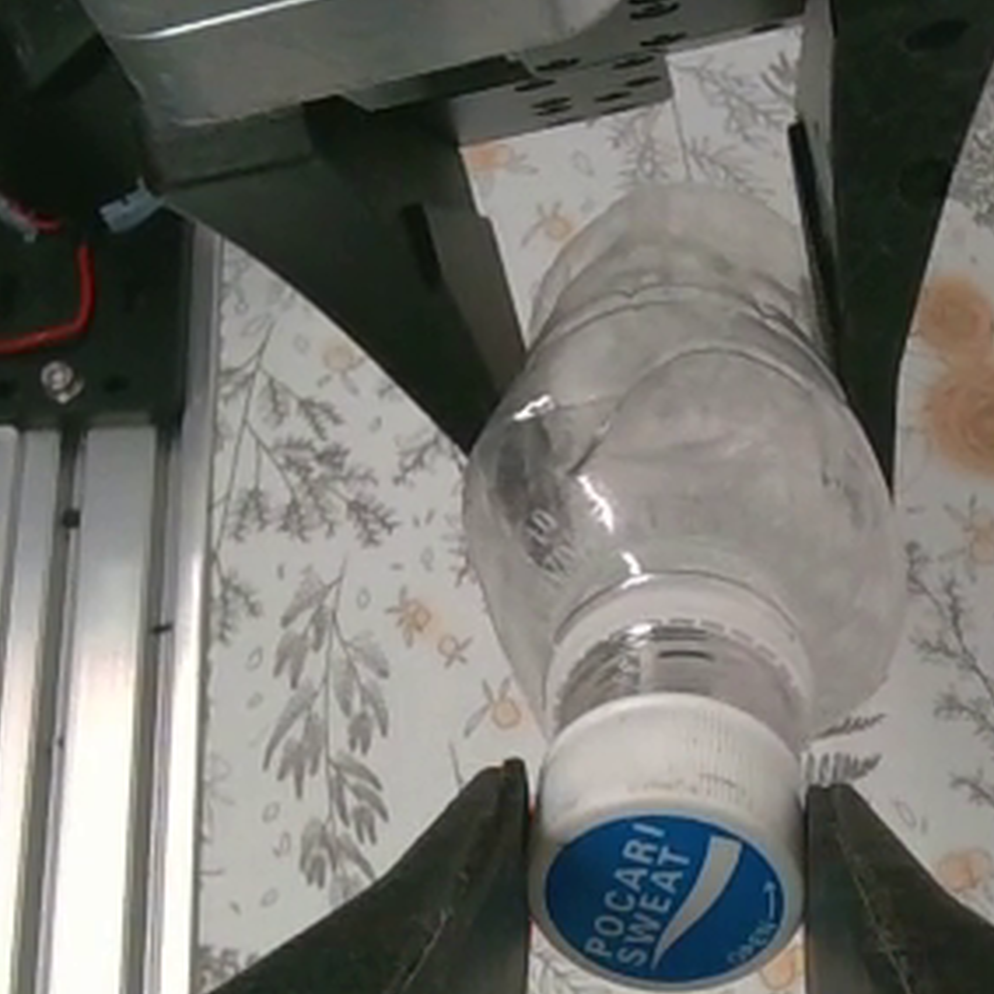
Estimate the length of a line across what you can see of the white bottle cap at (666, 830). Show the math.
Physical size ≈ 3.1 cm
Edges: (666, 694), (666, 988)
Size in pixels = 988 - 694 = 294 px
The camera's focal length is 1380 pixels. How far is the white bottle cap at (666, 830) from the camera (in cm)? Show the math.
Depth = focal length × physical size / size in pixels = 1380 × 3.1 / 294 = 14.6 cm
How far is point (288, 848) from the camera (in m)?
0.394
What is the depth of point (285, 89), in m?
0.109
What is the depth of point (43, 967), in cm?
37.8
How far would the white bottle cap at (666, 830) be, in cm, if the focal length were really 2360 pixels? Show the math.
Depth = focal length × physical size / size in pixels = 2360 × 3.1 / 294 = 24.9 cm
